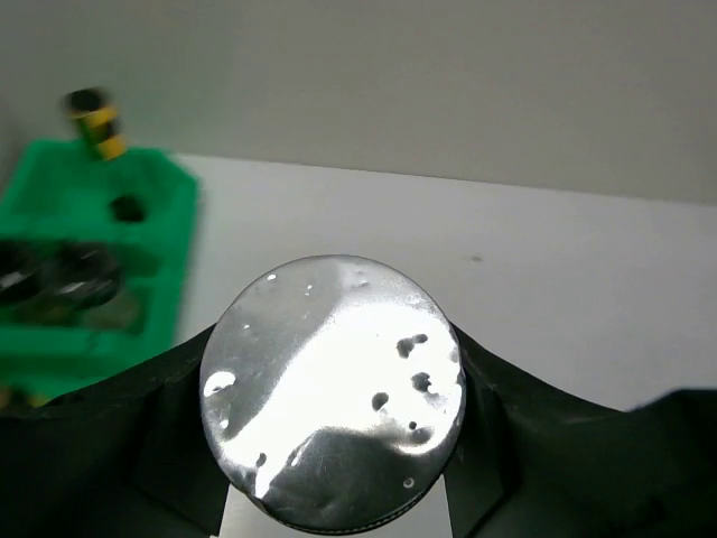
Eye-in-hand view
| the spot at column 418, row 313 camera distance (centimeters) | 9.9 |
| sensor-to-black cap seen at column 86, row 272 distance (centimeters) | 39.0 |
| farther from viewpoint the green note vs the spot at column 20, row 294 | Not in frame. |
